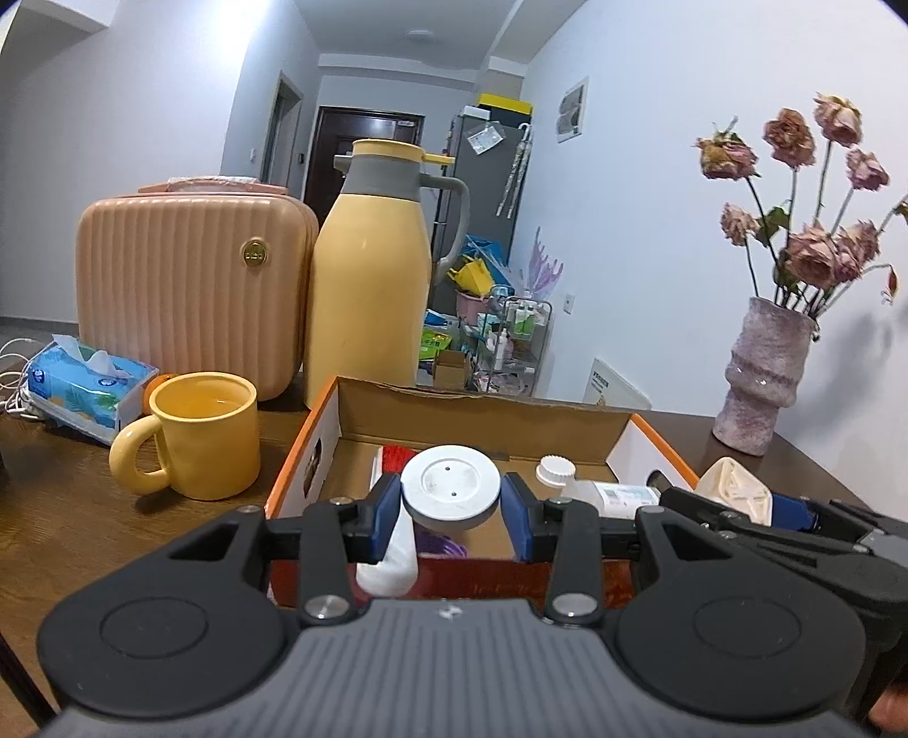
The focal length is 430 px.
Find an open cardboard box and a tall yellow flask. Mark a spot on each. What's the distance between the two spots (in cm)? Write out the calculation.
Open cardboard box: at (483, 415), depth ≈ 43.2 cm
Tall yellow flask: at (369, 284), depth ≈ 42.4 cm
Offset in the image plane ≈ 17.7 cm
Depth offset = 43.2 - 42.4 = 0.8 cm
Total distance = sqrt(offset in the image plane^2 + depth offset^2) = sqrt(17.7^2 + 0.8^2) = 17.7 cm
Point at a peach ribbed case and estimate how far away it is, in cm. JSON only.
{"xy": [193, 290], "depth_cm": 38.6}
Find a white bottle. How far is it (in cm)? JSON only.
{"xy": [602, 494], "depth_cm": 28.9}
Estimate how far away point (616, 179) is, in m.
1.49
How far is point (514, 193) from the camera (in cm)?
281.2
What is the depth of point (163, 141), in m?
1.92
